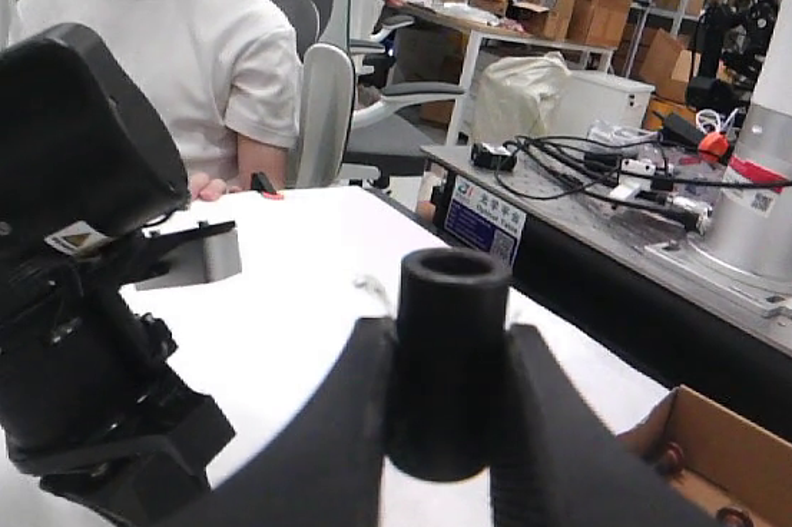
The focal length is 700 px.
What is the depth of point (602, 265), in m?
0.654
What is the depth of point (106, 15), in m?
0.867
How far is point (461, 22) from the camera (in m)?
3.384
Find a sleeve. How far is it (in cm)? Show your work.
Location: (447, 360)
Endpoints: (434, 482), (460, 250)
Span in the image = sqrt((460 - 434)**2 + (482 - 250)**2) = 233 px
Physical span ~ 3.7 cm
Depth = focal length * physical span / span in the image = 700 * 3.7 / 233 = 11.1 cm
